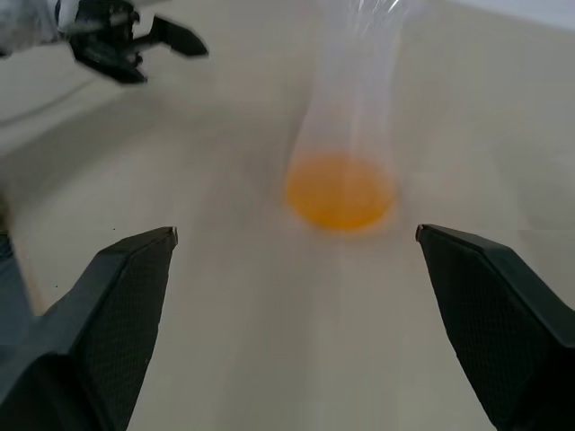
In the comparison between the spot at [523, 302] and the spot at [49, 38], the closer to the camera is the spot at [523, 302].
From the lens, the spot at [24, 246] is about 27.2 centimetres away.
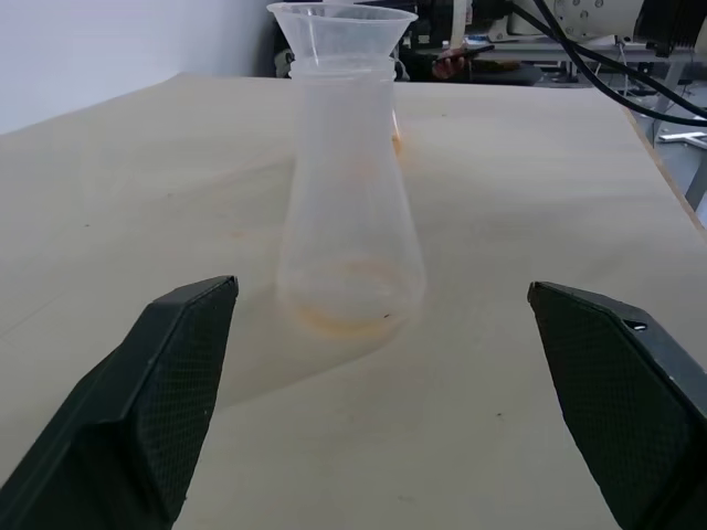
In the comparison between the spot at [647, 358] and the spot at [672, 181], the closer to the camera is the spot at [647, 358].
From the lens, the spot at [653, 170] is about 40.4 centimetres away.
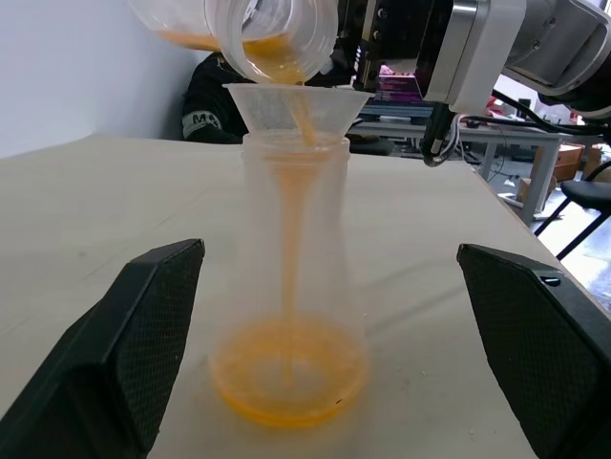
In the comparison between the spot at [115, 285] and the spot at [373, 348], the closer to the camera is the spot at [115, 285].
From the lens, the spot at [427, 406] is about 19.1 centimetres away.
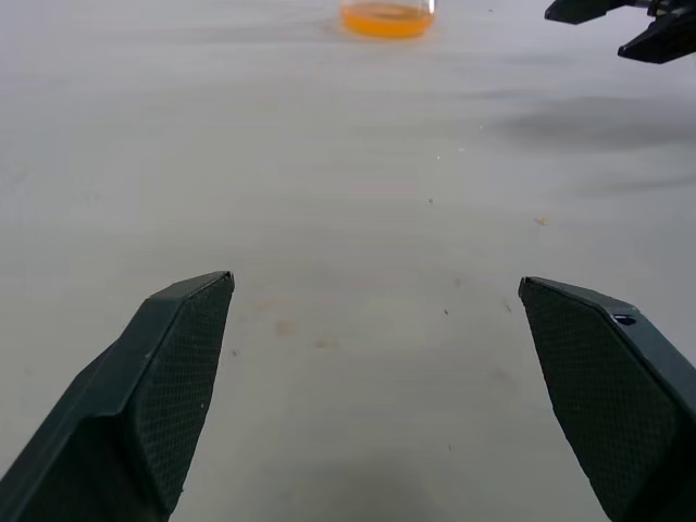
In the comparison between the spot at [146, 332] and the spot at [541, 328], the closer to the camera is the spot at [146, 332].
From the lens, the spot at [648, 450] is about 6.2 centimetres away.
